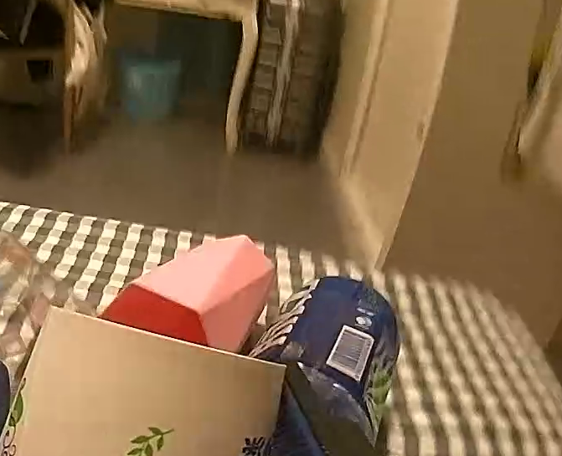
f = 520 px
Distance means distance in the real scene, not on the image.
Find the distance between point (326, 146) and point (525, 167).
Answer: 1.23 m
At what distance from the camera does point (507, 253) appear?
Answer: 1.22 m
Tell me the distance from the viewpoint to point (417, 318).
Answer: 0.37 m
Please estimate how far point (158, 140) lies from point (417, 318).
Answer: 1.96 m
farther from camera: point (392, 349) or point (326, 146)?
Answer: point (326, 146)
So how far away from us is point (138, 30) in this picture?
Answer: 2.39 m
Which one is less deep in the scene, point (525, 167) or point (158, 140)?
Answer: point (525, 167)
